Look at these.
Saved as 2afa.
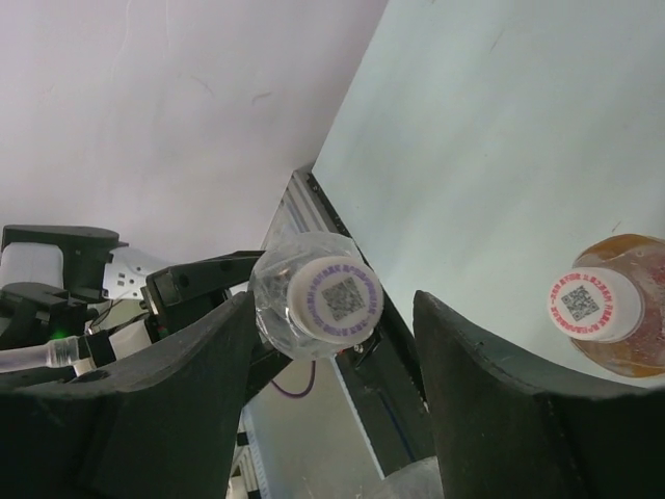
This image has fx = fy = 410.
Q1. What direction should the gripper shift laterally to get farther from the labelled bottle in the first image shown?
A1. left

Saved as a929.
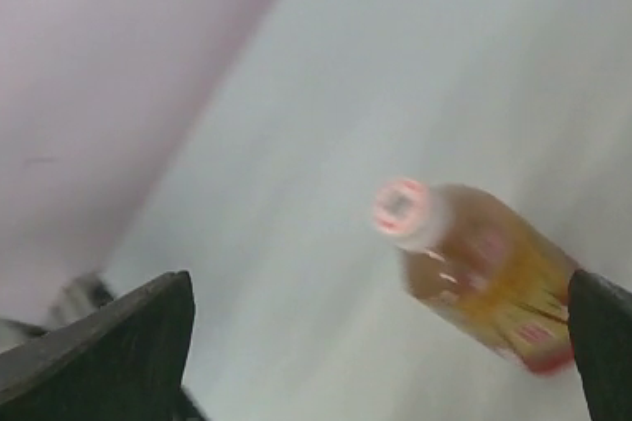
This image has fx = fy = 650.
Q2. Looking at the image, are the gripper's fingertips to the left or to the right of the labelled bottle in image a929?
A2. left

